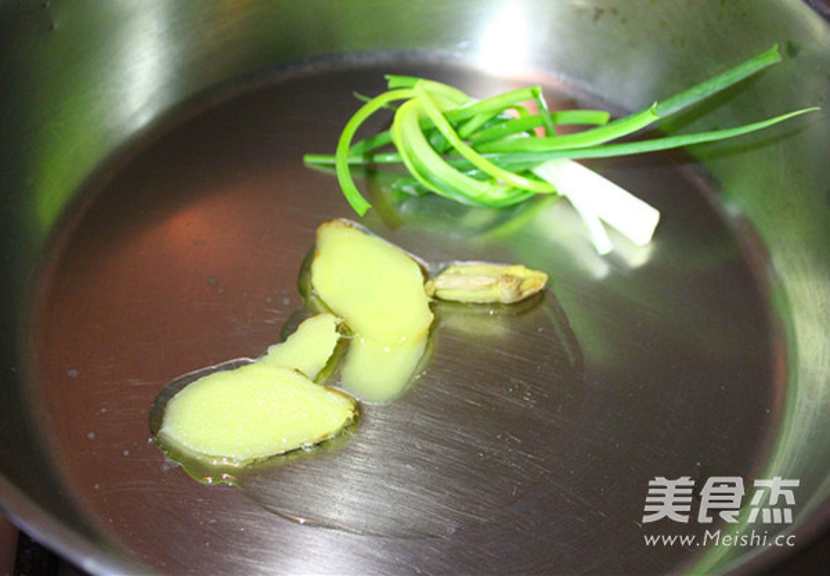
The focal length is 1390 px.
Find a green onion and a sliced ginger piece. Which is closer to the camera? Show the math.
Green onion: pixel (520, 146), depth ≈ 39.6 cm
Sliced ginger piece: pixel (253, 414), depth ≈ 34.8 cm
Compare the depths: 34.8 < 39.6
Closer to the camera: sliced ginger piece
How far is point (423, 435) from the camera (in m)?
0.354
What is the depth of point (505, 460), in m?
0.351
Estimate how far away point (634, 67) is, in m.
0.441
